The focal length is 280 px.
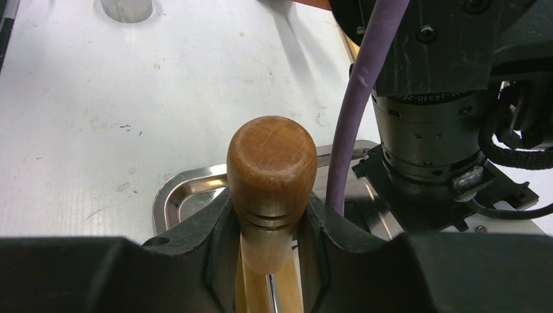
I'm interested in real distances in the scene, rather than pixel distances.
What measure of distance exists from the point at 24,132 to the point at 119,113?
7.7 centimetres

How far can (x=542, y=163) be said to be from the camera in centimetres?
11.7

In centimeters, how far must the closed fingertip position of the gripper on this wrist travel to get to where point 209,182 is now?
13.3

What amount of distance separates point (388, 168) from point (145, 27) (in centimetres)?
31.9

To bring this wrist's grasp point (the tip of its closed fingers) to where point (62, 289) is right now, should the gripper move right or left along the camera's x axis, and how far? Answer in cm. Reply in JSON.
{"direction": "left", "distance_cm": 1.9}

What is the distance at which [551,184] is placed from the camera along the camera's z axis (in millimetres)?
390

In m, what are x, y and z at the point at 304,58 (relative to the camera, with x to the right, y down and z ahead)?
(0.040, -0.131, 0.379)

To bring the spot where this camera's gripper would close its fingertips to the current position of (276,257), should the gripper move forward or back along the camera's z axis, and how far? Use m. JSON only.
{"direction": "back", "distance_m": 0.021}

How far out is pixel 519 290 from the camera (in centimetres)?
3.0

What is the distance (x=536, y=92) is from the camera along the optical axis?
10.7cm

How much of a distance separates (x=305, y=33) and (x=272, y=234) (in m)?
0.363

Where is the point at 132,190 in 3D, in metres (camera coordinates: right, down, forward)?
(-0.125, 0.030, 0.248)

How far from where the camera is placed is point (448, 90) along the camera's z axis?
0.097 meters

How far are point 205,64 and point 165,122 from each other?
0.092 m

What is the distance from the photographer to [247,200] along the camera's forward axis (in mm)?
89

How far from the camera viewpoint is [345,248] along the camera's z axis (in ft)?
0.218

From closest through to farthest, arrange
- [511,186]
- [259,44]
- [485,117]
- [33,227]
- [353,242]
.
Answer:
1. [353,242]
2. [485,117]
3. [511,186]
4. [33,227]
5. [259,44]

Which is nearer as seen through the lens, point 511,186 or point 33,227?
point 511,186

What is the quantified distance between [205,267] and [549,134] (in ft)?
0.452

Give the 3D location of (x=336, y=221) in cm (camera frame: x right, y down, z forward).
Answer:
(2.1, 2.2, 9.5)

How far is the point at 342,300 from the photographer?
2.47 inches

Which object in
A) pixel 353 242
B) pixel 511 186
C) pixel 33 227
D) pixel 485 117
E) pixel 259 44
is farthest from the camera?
pixel 259 44

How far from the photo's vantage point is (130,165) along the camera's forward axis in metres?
0.257

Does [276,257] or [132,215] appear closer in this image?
[276,257]

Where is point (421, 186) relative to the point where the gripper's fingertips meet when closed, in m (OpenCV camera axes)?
(0.091, 0.000, 0.020)

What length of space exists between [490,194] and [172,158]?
0.253m
